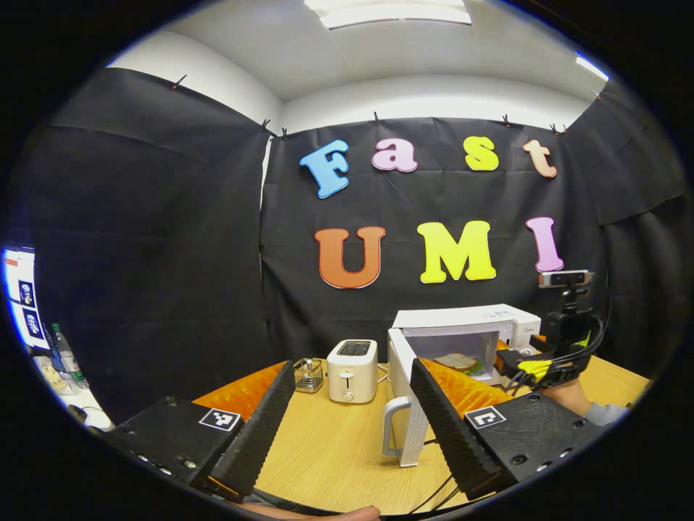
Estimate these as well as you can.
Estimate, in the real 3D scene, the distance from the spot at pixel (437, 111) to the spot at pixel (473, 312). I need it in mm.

roughly 1241 millimetres

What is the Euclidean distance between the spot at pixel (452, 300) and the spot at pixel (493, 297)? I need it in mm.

roughly 185 millimetres

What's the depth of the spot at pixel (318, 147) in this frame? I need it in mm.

roughly 1064 millimetres

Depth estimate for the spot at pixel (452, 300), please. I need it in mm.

roughly 854 millimetres

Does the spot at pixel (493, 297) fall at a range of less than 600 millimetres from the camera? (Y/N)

N

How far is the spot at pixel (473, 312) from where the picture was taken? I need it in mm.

roughly 591 millimetres

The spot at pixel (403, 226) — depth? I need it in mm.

roughly 949 millimetres

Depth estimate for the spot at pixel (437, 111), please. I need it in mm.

roughly 1004 millimetres

